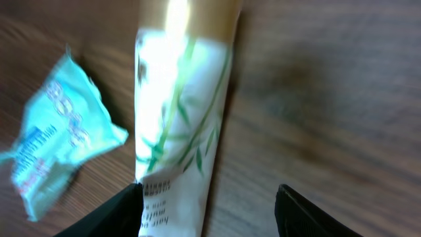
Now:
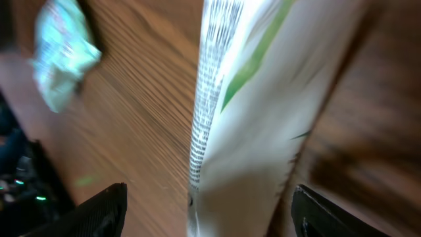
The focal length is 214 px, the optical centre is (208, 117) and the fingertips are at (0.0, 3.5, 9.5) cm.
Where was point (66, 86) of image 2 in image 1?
[59, 181]
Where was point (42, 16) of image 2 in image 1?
[35, 100]
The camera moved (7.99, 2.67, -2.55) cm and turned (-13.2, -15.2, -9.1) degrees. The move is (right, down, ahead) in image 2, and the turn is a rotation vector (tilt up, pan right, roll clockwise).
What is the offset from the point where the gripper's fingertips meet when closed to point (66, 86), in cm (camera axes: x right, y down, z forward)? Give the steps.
Same point in image 1: (59, 181)
Lens distortion: small
With the camera's turn undone = (59, 181) rotated by (13.2, 15.2, 9.1) degrees = (131, 109)
Shift in x = 131 - 66 = 65 px
Pixels from centre = 131 - 208 = -77 px
Depth = (focal length × move right - pixels from centre × move ahead) / shift = (214 × 7.99 - (-77) × (-2.55)) / 65 = (1709.86 - 196.35) / 65 = 1513.51 / 65 = 23.3 cm
Right of the camera ≈ -15.7 cm
Down from the camera ≈ -3.4 cm
Offset = (right, down, depth) - fingertips = (-15.7, -3.4, 23.3) - (0.0, 3.5, 9.5) = (-15.7, -6.9, 13.8) cm
Between the fingers? no
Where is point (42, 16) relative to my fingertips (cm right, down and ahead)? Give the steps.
Same point in image 1: (35, 100)
Lens distortion: small
With the camera's turn undone = (35, 100) rotated by (13.2, 15.2, 9.1) degrees = (115, 34)
Shift in x = 115 - 42 = 73 px
Pixels from centre = 115 - 208 = -93 px
Depth = (focal length × move right - pixels from centre × move ahead) / shift = (214 × 7.99 - (-93) × (-2.55)) / 73 = (1709.86 - 237.15) / 73 = 1472.71 / 73 = 20.2 cm
Right of the camera ≈ -15.9 cm
Down from the camera ≈ -9.6 cm
Offset = (right, down, depth) - fingertips = (-15.9, -9.6, 20.2) - (0.0, 3.5, 9.5) = (-15.9, -13.1, 10.7) cm
Between the fingers? no
